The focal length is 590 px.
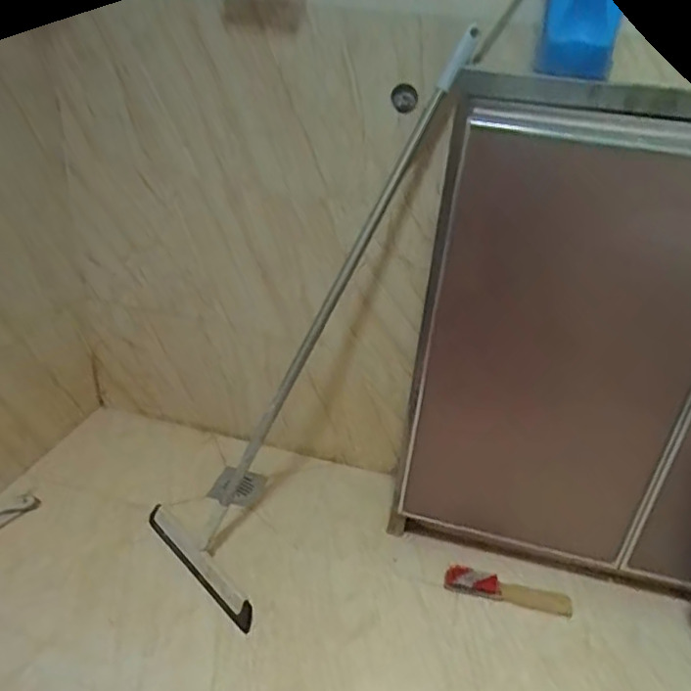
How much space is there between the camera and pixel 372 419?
1.233 m

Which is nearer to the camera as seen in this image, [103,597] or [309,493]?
[103,597]

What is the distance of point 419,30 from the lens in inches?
34.65

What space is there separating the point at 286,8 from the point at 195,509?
89.6 centimetres

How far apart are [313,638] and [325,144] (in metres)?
0.789

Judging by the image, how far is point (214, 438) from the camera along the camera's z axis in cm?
131.1

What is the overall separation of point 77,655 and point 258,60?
3.141 ft

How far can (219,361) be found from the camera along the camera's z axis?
1.276 meters

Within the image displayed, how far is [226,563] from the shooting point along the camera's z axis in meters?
1.015

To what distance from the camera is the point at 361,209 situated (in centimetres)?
103.9

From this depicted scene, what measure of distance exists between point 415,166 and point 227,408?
673 millimetres

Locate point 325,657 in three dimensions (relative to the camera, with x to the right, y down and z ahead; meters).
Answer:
(-0.030, 0.467, 0.886)

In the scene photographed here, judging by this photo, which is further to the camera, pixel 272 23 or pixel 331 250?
pixel 331 250

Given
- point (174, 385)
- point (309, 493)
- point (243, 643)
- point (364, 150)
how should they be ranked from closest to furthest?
point (243, 643)
point (364, 150)
point (309, 493)
point (174, 385)

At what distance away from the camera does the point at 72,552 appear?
3.343 ft

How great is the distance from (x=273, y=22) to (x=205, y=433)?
2.747 ft

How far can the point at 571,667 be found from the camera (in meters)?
0.895

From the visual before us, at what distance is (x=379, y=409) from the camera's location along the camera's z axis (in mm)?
1220

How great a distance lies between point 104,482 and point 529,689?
848 mm

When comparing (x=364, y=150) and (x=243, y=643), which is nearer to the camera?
(x=243, y=643)

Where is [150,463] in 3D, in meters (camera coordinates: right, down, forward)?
(-0.408, 0.246, 1.236)

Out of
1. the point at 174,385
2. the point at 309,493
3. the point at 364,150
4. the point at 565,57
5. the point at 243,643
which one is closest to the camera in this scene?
the point at 565,57

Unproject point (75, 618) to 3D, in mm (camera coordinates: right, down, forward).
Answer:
(-422, 427, 927)
